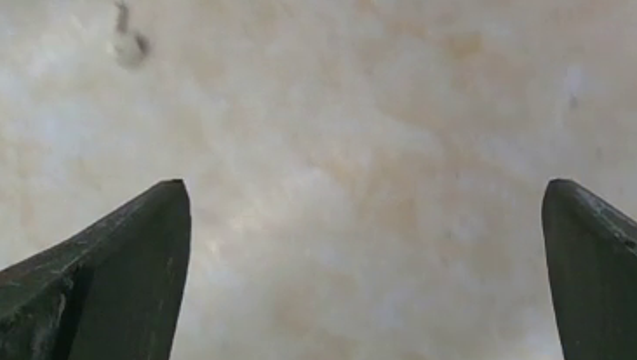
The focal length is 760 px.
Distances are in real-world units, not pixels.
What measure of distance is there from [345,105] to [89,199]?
0.13 m

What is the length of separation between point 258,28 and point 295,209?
9.0 centimetres

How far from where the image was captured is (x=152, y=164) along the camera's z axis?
37.3cm

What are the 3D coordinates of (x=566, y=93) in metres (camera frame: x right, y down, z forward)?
(0.115, -0.040, 0.340)

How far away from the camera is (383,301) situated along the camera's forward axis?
1.146ft

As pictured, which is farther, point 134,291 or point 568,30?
point 568,30

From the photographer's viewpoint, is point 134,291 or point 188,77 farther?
point 188,77

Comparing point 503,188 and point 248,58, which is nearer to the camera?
point 503,188

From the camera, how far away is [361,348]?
35.0 centimetres

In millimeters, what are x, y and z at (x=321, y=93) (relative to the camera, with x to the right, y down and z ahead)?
(2, -42, 361)

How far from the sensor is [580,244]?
0.12 meters

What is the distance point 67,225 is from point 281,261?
107 millimetres

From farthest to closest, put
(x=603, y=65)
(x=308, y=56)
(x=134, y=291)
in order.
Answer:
(x=308, y=56)
(x=603, y=65)
(x=134, y=291)

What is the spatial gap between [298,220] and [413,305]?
6.6 centimetres

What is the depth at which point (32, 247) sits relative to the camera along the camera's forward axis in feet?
1.25

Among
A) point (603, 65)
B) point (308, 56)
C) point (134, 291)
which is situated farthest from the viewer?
point (308, 56)

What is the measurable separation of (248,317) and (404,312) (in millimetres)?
72

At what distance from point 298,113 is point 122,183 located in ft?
0.30

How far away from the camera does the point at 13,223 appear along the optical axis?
38.4cm

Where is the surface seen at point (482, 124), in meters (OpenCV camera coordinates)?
(0.077, -0.026, 0.346)

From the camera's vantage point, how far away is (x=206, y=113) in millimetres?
370

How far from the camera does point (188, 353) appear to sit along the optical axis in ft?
1.19

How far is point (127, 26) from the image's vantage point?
380 mm
